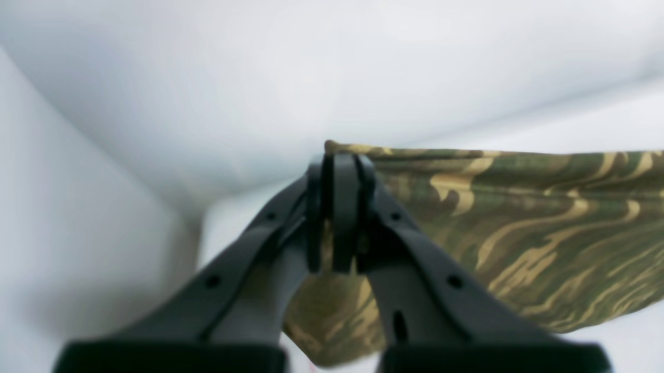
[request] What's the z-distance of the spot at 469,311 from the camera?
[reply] 6 centimetres.
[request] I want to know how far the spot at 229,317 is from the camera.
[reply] 6 centimetres.
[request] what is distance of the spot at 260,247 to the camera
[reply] 7 centimetres.
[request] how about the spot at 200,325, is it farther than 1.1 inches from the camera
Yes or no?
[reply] Yes.
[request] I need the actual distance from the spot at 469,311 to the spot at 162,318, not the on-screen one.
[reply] 6 centimetres.
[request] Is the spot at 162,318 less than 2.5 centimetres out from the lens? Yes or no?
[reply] No.
